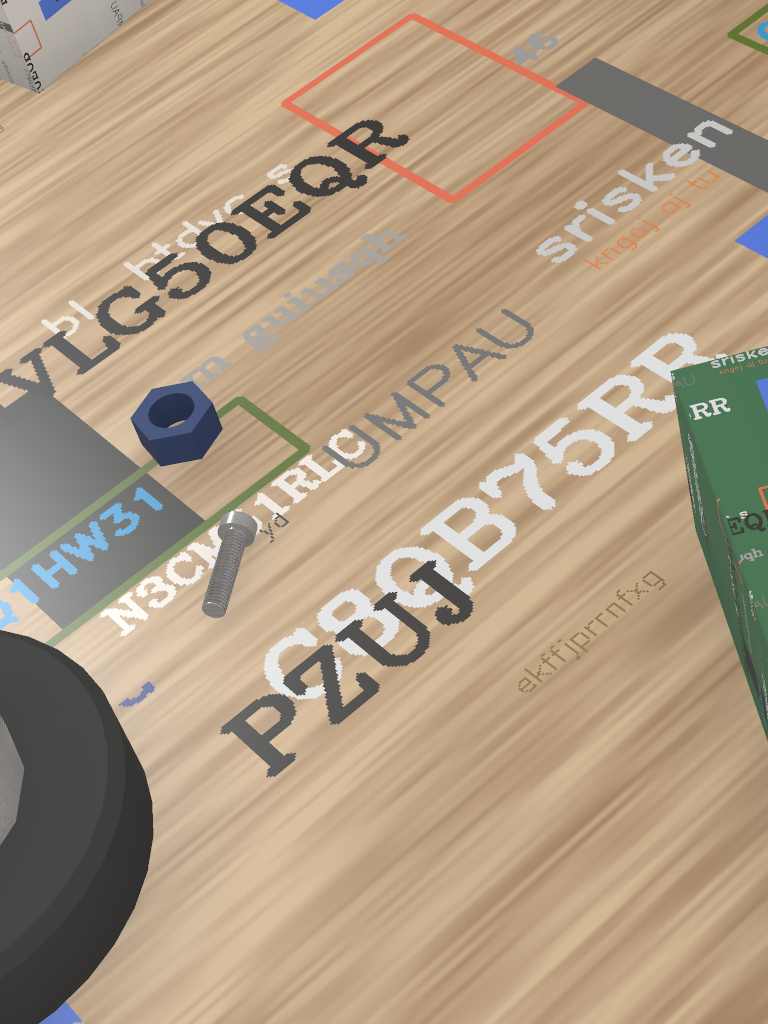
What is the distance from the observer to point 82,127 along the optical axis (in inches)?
33.93

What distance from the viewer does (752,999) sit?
53.3 centimetres

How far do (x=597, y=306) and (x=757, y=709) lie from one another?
7.33 inches

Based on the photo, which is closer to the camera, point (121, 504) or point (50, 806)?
point (50, 806)

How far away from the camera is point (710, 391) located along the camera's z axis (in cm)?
58.1

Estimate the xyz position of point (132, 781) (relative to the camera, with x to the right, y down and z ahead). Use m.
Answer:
(-0.073, 0.078, 0.594)

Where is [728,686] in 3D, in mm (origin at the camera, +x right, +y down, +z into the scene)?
(101, 51, 601)

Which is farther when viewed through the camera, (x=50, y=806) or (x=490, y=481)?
(x=490, y=481)

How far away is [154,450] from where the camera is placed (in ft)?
2.32

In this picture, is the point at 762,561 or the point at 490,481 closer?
the point at 762,561

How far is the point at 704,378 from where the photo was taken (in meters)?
0.58

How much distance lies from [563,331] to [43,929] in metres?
0.28

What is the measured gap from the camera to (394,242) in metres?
0.77

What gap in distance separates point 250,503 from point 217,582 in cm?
4.3

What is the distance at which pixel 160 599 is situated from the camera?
0.67 meters

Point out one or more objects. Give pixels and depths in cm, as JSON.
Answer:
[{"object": "nut", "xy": [170, 412], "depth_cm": 72.4}]

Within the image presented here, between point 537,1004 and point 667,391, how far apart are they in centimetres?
22.8

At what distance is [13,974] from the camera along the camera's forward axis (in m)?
0.55
